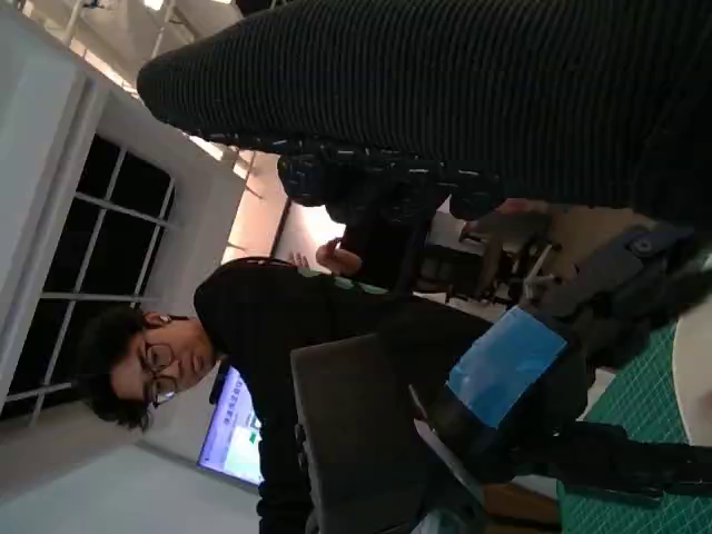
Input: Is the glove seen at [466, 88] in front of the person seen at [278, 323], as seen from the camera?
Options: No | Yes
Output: Yes
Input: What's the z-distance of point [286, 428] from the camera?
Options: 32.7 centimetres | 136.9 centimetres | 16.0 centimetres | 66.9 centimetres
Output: 66.9 centimetres
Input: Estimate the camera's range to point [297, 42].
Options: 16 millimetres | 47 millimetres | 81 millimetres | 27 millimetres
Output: 81 millimetres
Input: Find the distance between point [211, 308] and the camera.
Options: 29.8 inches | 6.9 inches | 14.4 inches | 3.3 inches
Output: 29.8 inches
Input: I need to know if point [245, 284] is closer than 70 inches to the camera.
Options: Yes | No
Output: Yes
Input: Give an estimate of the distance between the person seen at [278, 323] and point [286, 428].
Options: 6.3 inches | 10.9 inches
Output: 6.3 inches
